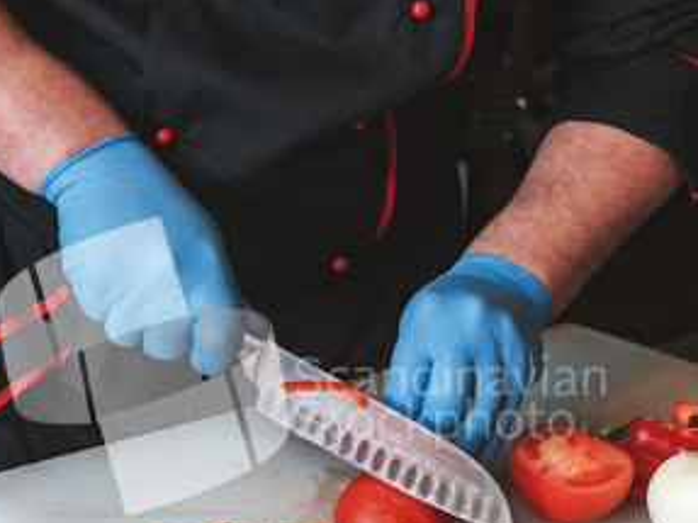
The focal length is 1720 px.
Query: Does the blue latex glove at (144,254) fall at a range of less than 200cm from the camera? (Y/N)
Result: Y
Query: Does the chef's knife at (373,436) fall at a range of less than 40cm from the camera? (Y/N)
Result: N
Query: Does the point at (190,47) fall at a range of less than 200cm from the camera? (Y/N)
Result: Y
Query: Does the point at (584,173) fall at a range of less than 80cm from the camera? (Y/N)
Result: N
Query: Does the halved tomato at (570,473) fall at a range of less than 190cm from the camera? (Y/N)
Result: Y
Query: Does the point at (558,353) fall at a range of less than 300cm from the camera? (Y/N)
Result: Y
